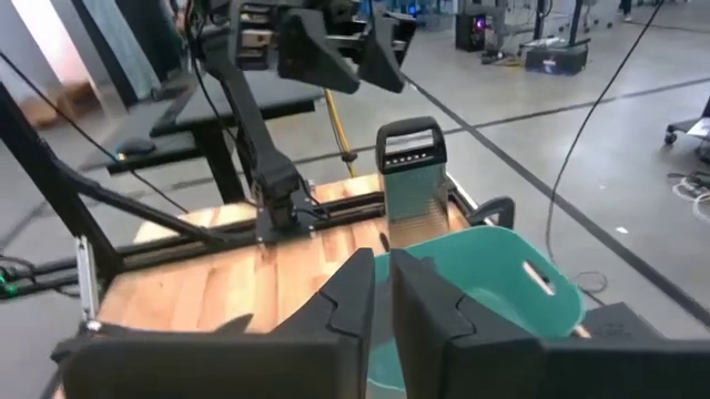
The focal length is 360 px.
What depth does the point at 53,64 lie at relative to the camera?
15.601 feet

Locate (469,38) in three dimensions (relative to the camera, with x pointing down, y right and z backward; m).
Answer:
(-2.300, 1.650, -5.000)

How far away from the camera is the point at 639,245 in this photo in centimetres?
173.1

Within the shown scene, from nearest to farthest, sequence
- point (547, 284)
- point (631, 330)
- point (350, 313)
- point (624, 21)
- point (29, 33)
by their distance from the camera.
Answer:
1. point (350, 313)
2. point (547, 284)
3. point (631, 330)
4. point (29, 33)
5. point (624, 21)

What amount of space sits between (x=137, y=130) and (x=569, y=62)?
163.00 inches

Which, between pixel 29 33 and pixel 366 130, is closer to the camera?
pixel 366 130

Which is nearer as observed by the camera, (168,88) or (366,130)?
(366,130)

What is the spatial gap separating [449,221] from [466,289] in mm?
179

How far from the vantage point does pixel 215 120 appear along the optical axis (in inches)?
42.49

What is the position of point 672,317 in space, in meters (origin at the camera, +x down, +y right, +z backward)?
(0.452, 1.262, -1.401)

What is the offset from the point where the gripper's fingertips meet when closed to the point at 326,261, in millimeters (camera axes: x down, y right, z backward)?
(93, -58, -576)

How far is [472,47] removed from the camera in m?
5.045

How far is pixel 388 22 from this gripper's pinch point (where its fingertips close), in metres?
0.294

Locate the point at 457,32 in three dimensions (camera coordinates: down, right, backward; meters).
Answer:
(-2.463, 1.533, -5.181)

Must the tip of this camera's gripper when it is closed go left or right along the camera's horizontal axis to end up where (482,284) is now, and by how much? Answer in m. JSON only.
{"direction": "right", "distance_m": 0.193}

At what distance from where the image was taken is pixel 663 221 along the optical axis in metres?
1.842

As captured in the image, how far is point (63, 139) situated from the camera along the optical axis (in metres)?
4.426

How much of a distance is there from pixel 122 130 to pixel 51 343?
1215mm

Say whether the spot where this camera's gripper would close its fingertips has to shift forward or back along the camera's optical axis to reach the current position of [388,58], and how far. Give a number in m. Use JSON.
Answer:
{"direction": "forward", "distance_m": 0.206}

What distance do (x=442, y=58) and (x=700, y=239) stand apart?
4038mm

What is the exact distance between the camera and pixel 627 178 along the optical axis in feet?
7.142

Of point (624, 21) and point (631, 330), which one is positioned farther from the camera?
point (624, 21)

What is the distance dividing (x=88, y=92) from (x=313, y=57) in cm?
617.1

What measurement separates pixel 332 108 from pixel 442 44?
4.980 meters

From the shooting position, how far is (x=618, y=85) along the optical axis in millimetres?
3379

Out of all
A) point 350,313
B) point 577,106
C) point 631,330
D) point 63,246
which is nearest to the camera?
point 350,313

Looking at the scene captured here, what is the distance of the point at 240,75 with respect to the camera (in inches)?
25.12
